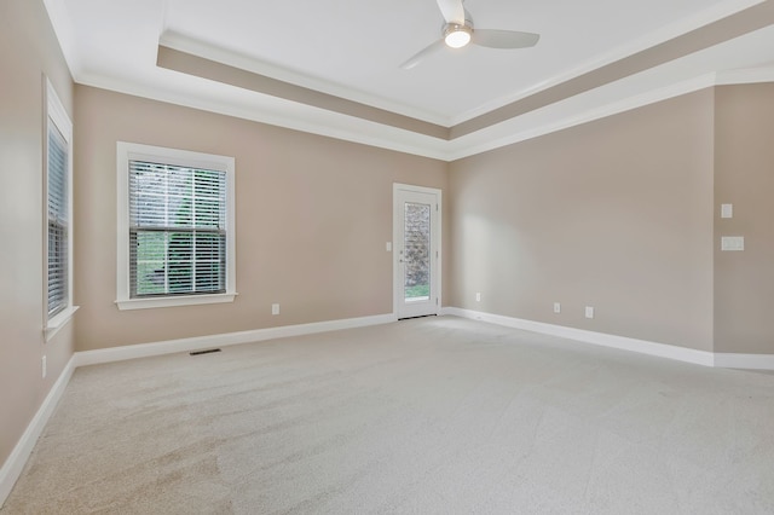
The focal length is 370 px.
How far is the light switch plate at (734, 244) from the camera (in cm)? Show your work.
Opposite edges: (720, 243), (744, 243)
True span ~ 21.6 cm
Span in the image = 744 - 720 = 24 px
Distance from the camera = focal length * true span / span in the image = 370 * 21.6 / 24 = 333.0 cm
